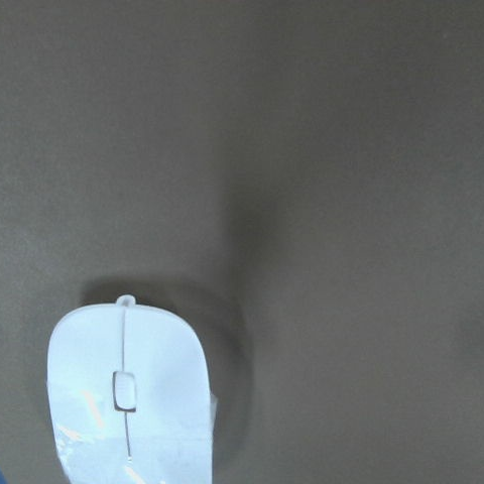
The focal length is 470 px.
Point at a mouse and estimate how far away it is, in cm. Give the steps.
Location: (133, 403)
Endpoints: (47, 389), (210, 389)
Apparent size = 210 - 47 = 163 px
Real size ≈ 5.8 cm
Distance from the camera = focal length * real size / apparent size = 470 * 5.8 / 163 = 16.7 cm
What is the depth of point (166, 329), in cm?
15.5
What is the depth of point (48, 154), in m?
0.144
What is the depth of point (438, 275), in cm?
15.2
